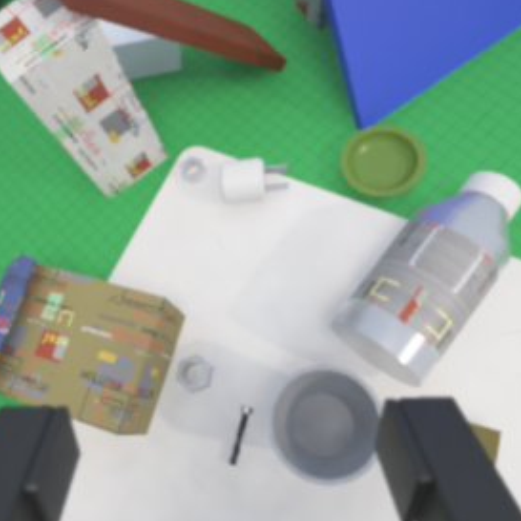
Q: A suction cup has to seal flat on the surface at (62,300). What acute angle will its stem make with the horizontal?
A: 90 deg
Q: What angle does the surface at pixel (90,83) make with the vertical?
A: 0 deg
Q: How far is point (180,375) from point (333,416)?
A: 0.09 m
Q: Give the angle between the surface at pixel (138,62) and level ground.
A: 90 deg
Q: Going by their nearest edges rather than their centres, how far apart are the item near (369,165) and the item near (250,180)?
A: 0.03 m
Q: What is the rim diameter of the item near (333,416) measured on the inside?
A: 0.05 m
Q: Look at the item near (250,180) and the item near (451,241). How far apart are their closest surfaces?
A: 0.07 m
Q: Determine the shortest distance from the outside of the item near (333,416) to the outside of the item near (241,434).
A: 0.02 m
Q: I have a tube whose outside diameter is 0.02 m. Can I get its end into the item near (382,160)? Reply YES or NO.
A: YES
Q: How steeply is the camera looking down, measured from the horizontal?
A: 68 deg
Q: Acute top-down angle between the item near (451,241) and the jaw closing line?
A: 50 deg
